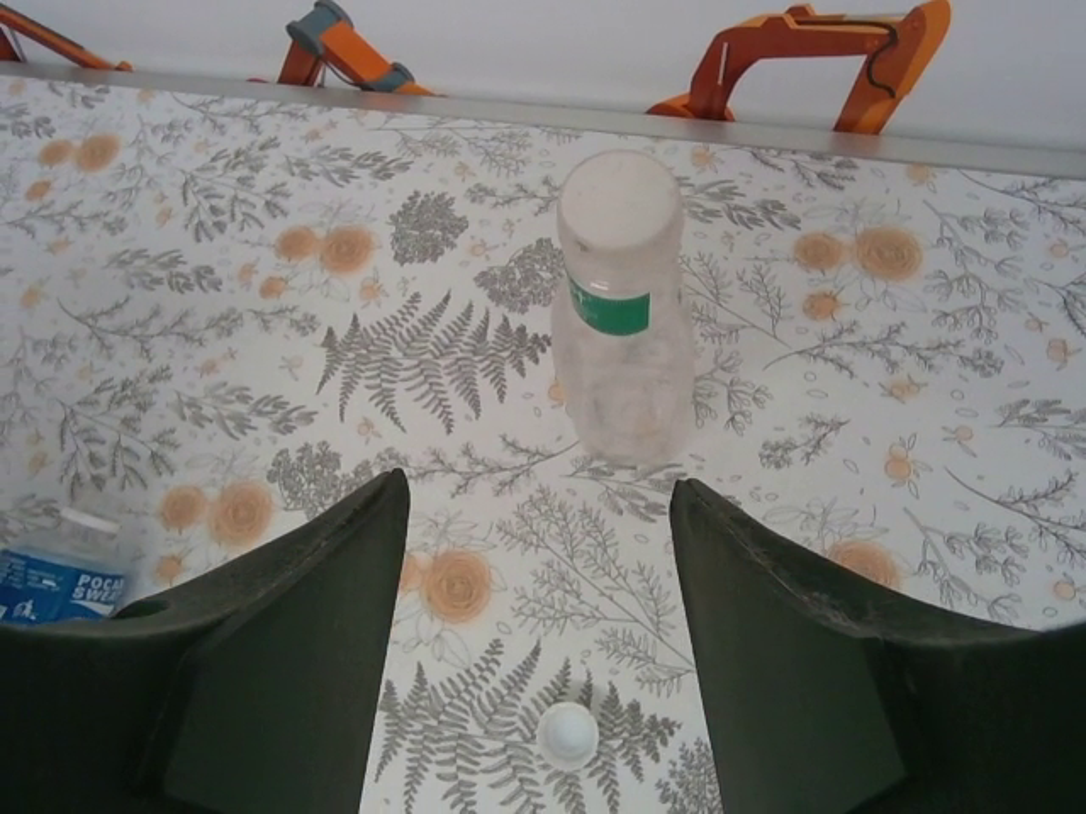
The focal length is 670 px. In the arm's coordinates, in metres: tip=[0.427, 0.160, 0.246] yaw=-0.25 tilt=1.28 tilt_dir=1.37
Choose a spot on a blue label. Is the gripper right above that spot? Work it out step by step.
Blue label: pixel (39, 589)
Where the gripper would land: (611, 610)
Error right in the image ≈ -0.298 m
Error up in the image ≈ 0.007 m
Image right, in the arm's axes = (cos(yaw), sin(yaw)) = (cos(-0.25), sin(-0.25)) = (0.969, -0.247)
Image up, in the arm's axes = (-sin(yaw), cos(yaw)) = (0.247, 0.969)
Move = error right × image right + error up × image up = -0.298 × (0.969, -0.247) + 0.007 × (0.247, 0.969) = (-0.287, 0.080) m
New position = tip + move = (0.427, 0.160) + (-0.287, 0.080) = (0.140, 0.240) m
Length of the move = √((-0.287)² + 0.080²) = 0.298 m
Lined up (within 0.02 m)? 0.298 ≥ 0.02, so no
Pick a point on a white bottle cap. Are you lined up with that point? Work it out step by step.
White bottle cap: pixel (567, 736)
Where the gripper would land: (611, 610)
Error right in the image ≈ -0.024 m
Error up in the image ≈ -0.062 m
Image right, in the arm's axes = (cos(yaw), sin(yaw)) = (cos(-0.25), sin(-0.25)) = (0.969, -0.247)
Image up, in the arm's axes = (-sin(yaw), cos(yaw)) = (0.247, 0.969)
Move = error right × image right + error up × image up = -0.024 × (0.969, -0.247) + (-0.062) × (0.247, 0.969) = (-0.039, -0.054) m
New position = tip + move = (0.427, 0.160) + (-0.039, -0.054) = (0.388, 0.106) m
Length of the move = √((-0.039)² + (-0.054)²) = 0.067 m
Lined up (within 0.02 m)? 0.067 ≥ 0.02, so no
